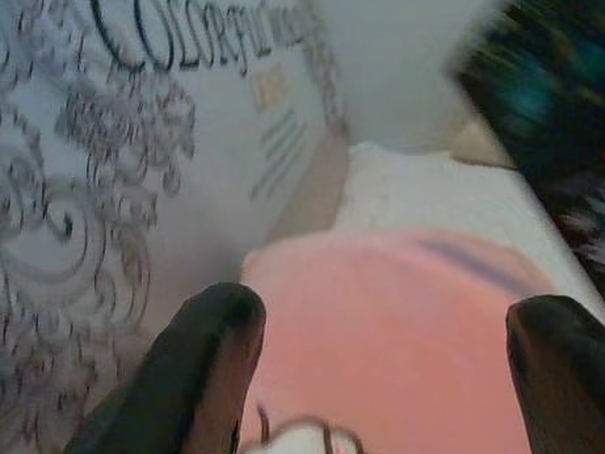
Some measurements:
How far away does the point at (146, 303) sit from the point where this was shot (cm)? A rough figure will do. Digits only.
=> 32
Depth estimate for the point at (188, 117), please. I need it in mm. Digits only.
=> 425
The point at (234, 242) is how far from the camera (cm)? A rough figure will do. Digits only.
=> 48
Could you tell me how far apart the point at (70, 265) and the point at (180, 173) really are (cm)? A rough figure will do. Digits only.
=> 15
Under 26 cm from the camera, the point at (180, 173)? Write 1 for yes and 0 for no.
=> 0
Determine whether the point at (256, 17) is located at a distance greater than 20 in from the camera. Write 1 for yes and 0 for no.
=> 1
